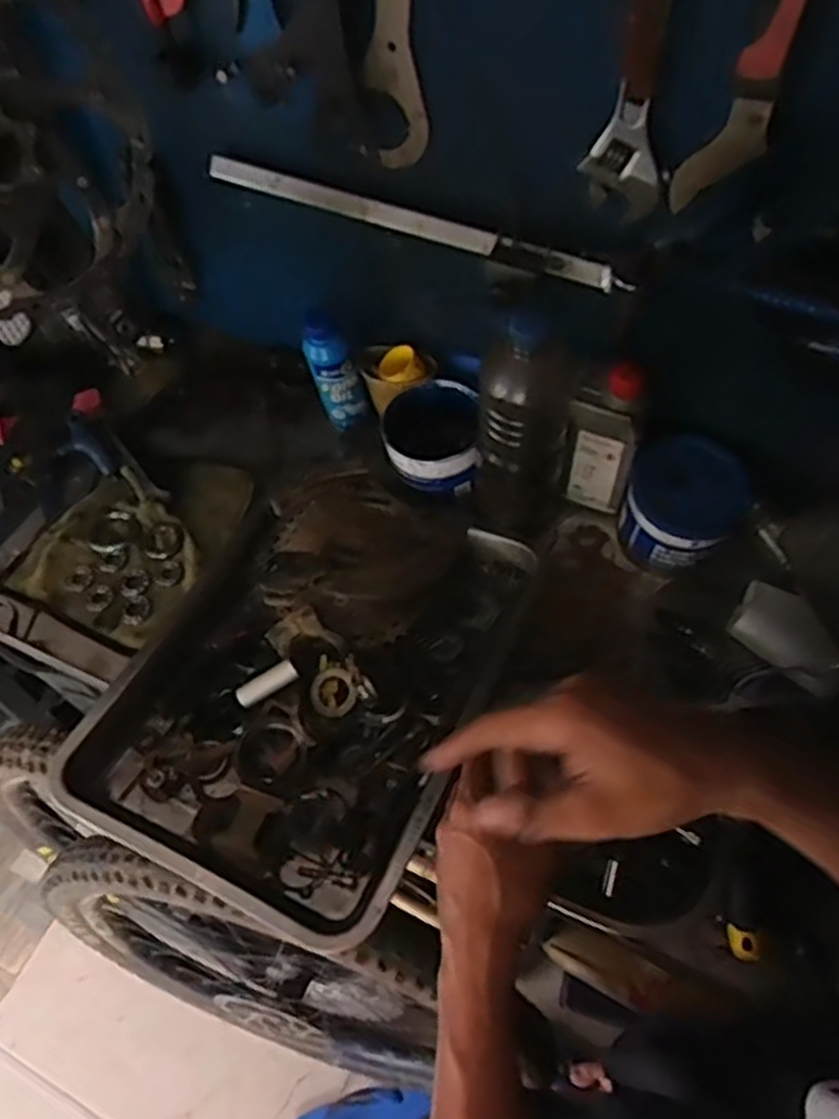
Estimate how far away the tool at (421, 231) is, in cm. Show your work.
Edge pixels: (209, 167), (635, 287)
True size across the view ≈ 37.4 cm
Size in pixels = √((635 - 209)² + (287 - 167)²) = 443 px
Focal length ≈ 800 px
Depth = focal length × true size / size in pixels = 800 × 37.4 / 443 = 67.5 cm
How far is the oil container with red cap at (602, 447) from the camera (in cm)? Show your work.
Edge pixels: (619, 363), (600, 513)
True size across the view ≈ 14.1 cm
Size in pixels = √((619 - 600)² + (513 - 363)²) = 151 px
Depth = focal length × true size / size in pixels = 800 × 14.1 / 151 = 74.7 cm
